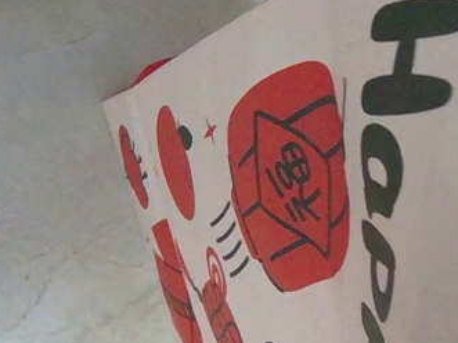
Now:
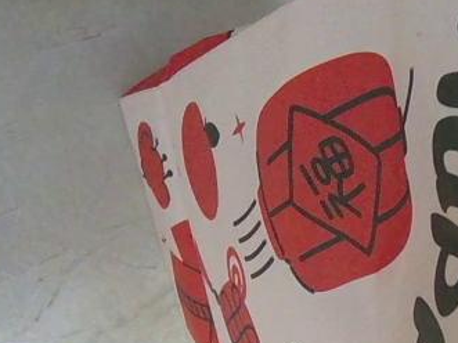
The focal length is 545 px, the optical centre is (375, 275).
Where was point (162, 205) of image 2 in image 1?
[142, 205]
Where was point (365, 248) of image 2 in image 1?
moved
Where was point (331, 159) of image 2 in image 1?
moved
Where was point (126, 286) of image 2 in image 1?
[113, 284]
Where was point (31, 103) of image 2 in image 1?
[17, 104]
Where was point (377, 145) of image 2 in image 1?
moved
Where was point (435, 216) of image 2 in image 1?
moved
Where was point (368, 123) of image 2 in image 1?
moved
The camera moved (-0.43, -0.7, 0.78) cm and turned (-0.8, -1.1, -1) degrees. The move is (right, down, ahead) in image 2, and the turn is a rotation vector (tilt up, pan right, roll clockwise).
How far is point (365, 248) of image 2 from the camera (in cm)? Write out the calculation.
In image 1: it moved, so can't triangulate
Depth ≈ 11.7 cm
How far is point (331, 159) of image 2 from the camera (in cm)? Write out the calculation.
In image 1: it moved, so can't triangulate
Depth ≈ 11.7 cm
